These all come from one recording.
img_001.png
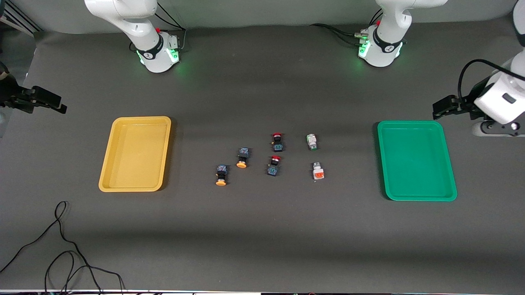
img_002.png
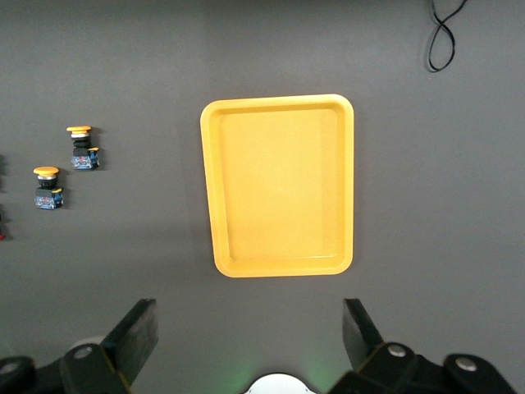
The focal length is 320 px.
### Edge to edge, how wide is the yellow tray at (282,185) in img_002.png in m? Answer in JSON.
{"value_m": 0.265}

